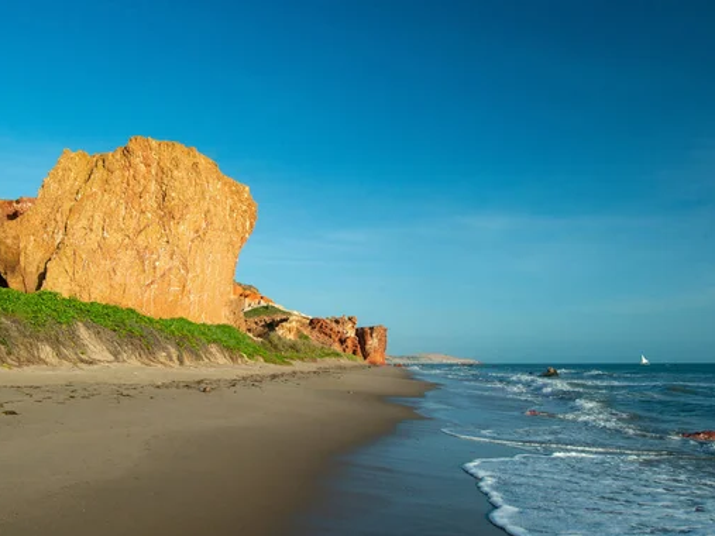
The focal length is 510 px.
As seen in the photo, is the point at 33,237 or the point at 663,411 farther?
the point at 33,237

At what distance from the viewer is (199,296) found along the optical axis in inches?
1250

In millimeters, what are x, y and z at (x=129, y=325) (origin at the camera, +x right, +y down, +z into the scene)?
(-8913, 2230, 19686)

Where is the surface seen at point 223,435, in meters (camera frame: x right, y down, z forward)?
(-2.30, 2.86, 8.69)

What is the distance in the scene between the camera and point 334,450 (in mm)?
8926

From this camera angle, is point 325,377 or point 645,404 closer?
point 645,404

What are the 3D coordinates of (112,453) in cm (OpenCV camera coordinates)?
(-308, 232, 631)

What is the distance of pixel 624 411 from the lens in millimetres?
19440

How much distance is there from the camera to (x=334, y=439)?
10049 millimetres

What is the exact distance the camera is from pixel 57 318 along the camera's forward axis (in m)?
16.0

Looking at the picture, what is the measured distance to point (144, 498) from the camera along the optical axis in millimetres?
4936

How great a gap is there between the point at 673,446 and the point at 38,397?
13.4m

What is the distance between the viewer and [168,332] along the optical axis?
22.7 m

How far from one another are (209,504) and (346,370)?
41984 millimetres

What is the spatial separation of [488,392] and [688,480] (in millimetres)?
21535

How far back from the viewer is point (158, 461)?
634 cm

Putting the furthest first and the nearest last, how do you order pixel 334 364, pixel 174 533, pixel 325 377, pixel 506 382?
pixel 334 364 → pixel 506 382 → pixel 325 377 → pixel 174 533

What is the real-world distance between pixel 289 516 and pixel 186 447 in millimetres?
2880

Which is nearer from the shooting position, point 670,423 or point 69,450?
point 69,450

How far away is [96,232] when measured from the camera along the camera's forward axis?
25960 mm

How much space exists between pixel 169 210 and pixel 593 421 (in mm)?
24207

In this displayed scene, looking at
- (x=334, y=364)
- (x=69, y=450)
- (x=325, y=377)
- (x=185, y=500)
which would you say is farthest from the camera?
(x=334, y=364)

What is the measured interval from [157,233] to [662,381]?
45336 millimetres
